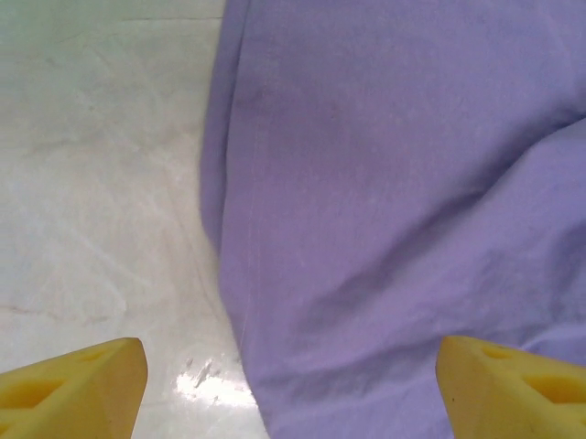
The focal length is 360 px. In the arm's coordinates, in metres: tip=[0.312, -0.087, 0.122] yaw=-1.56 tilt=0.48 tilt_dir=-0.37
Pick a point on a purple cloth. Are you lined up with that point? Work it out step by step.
Purple cloth: at (394, 157)
Spot straight below the gripper: (253, 283)
Offset right in the image ≈ 0.080 m
Offset up in the image ≈ 0.069 m
Image right, in the arm's axes = (cos(yaw), sin(yaw)) = (cos(-1.56), sin(-1.56)) = (0.011, -1.000)
Image up, in the arm's axes = (-sin(yaw), cos(yaw)) = (1.000, 0.011)
Move = offset right * image right + offset up * image up = 0.080 * (0.011, -1.000) + 0.069 * (1.000, 0.011) = (0.070, -0.079) m
New position = tip + move = (0.312, -0.087) + (0.070, -0.079) = (0.382, -0.166) m
Distance to move = sqrt(0.070^2 + (-0.079)^2) = 0.106 m
Lined up (within 0.02 m)? 0.106 >= 0.02, so no
